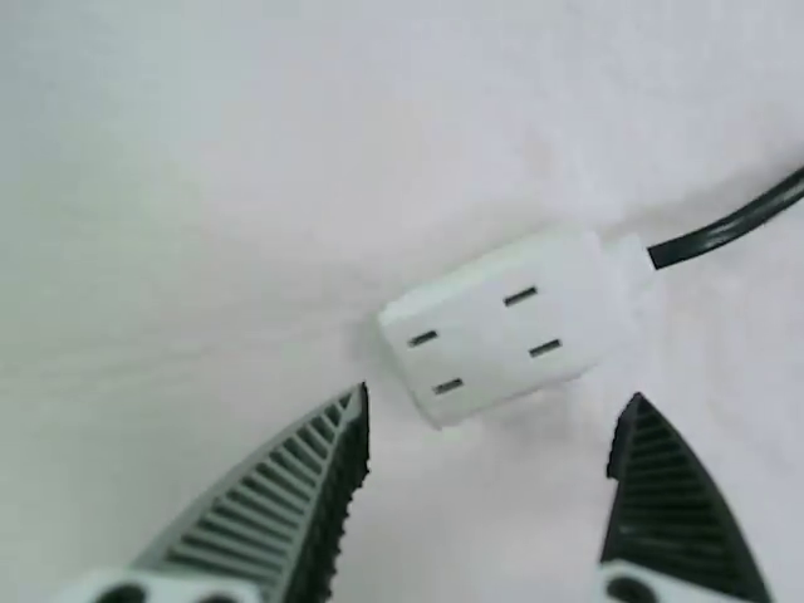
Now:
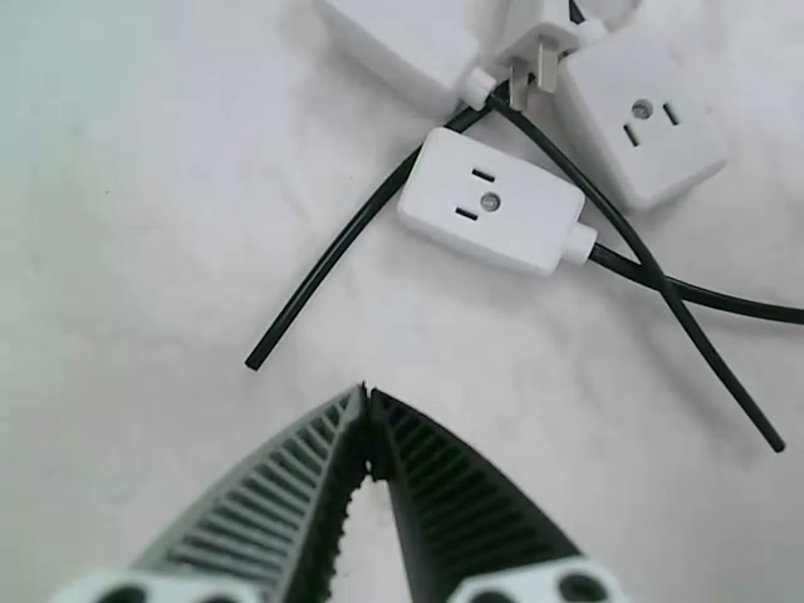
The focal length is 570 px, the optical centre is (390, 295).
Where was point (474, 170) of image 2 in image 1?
moved
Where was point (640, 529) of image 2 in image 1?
out of view
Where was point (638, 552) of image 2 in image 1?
out of view
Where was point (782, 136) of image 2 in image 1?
out of view
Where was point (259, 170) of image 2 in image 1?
out of view
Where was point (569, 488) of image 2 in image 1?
out of view
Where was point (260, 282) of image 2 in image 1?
out of view
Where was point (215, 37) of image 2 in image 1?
out of view
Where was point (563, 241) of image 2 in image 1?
moved
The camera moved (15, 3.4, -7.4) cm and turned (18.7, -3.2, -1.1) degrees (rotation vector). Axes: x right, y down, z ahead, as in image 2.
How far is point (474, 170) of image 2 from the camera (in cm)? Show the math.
In image 1: it moved, so can't triangulate
Estimated depth ~ 15.5 cm
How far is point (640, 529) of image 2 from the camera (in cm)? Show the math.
In image 1: out of view, so can't triangulate
Estimated depth ~ 16.7 cm
